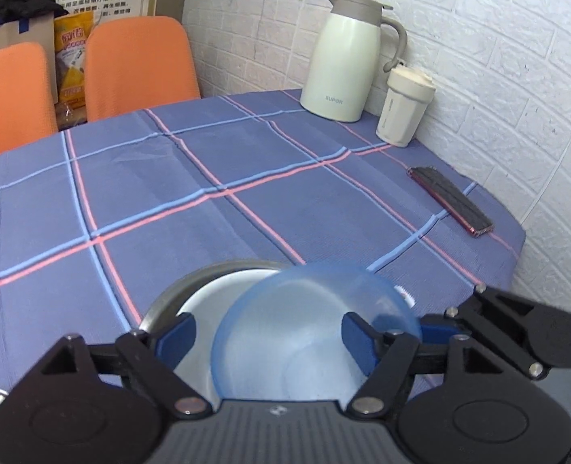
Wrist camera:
Input: Tell me the distance between the camera and pixel column 298, row 151.
Output: 43.1 cm from the camera.
Input: Estimate the real-world distance between pixel column 512, row 183 and pixel column 63, row 261.
Output: roughly 67.1 cm
Input: Please report the distance between the lens and pixel column 388, row 162.
Output: Depth: 46.9 cm.
Input: What's the difference between how far pixel column 506, row 195 is and how far pixel column 367, row 218 is from the camera?
Output: 11.4 cm.
